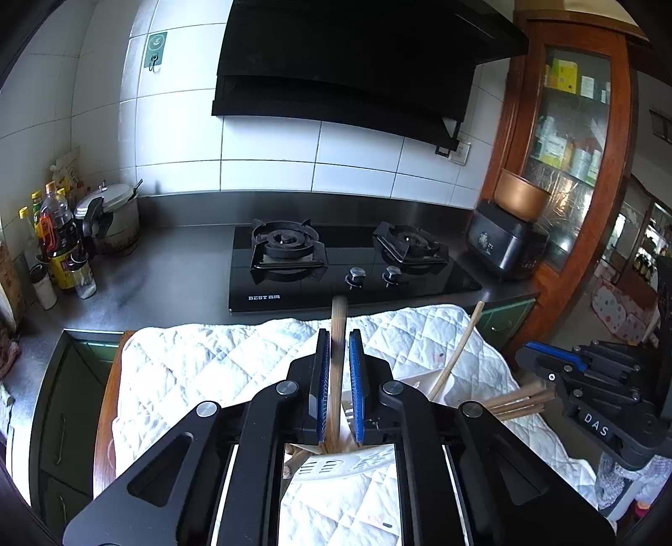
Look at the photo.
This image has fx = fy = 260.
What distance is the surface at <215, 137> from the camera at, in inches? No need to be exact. 27 in
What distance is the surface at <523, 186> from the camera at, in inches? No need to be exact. 28 in
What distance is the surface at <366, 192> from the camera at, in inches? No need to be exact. 39 in
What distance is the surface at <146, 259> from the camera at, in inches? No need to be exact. 23 in
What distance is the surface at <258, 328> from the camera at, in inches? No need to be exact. 18 in
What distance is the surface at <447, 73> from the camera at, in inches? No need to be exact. 26 in
